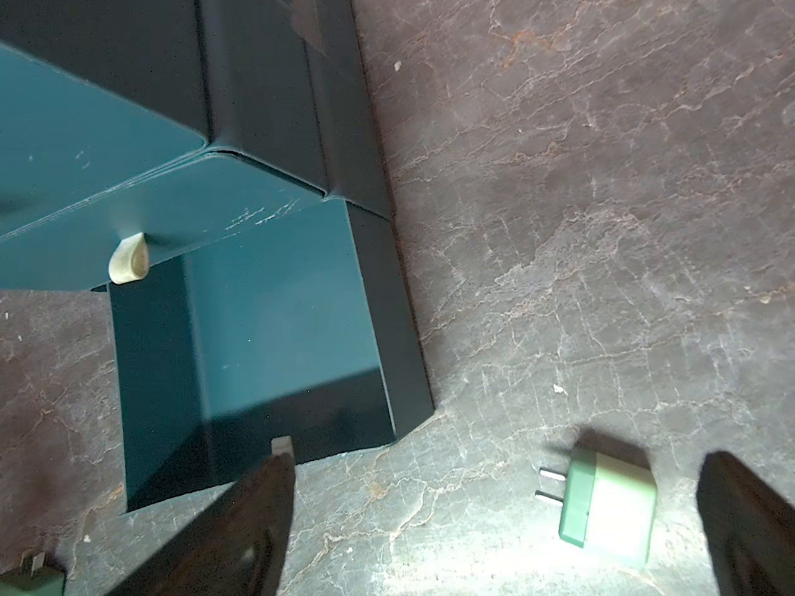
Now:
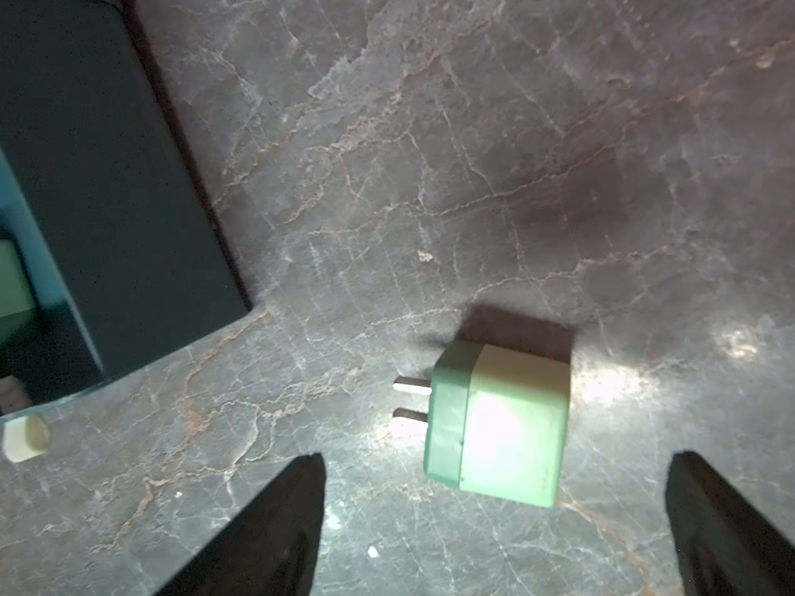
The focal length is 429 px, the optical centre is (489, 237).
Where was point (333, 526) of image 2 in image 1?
[469, 586]
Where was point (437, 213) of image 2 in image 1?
[568, 362]
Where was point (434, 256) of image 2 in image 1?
[564, 390]
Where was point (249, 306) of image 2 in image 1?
[434, 409]
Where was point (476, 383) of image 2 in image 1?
[599, 474]
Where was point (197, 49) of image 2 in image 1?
[428, 247]
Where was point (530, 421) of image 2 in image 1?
[632, 502]
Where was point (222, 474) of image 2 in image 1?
[388, 535]
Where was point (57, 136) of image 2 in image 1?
[380, 300]
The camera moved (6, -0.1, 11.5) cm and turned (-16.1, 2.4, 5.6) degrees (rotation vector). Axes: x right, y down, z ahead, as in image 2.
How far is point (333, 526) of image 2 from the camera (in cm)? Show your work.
In image 1: (469, 586)
Lens distortion: small, but non-square pixels can throw off triangulation
Depth by eye ≈ 18.9 cm
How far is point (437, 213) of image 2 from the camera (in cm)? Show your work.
In image 1: (568, 362)
Lens distortion: small, but non-square pixels can throw off triangulation
Depth by eye ≈ 16.1 cm
